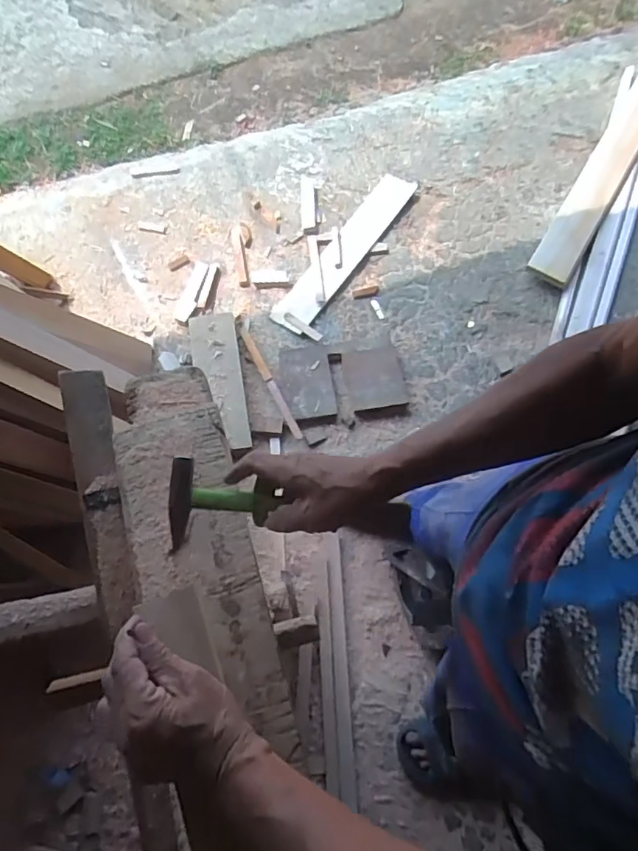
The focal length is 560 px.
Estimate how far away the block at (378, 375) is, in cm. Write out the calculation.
Opposite edges: (370, 348), (378, 412)
Real span ≈ 17.0 cm
Apparent span = √((378 - 370)² + (412 - 348)²) = 64 px
Depth = focal length × real span / apparent span = 560 × 17.0 / 64 = 148.8 cm
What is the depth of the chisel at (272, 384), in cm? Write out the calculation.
Opposite edges: (241, 324), (298, 441)
Real span ≈ 34.0 cm
Apparent span = √((298 - 241)² + (441 - 324)²) = 130 px
Depth = focal length × real span / apparent span = 560 × 34.0 / 130 = 146.5 cm
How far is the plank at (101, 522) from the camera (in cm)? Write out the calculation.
Opposite edges: (74, 371), (115, 636)
Real span ≈ 34.6 cm
Apparent span = √((115 - 74)² + (636 - 371)²) = 268 px
Depth = focal length × real span / apparent span = 560 × 34.6 / 268 = 72.3 cm
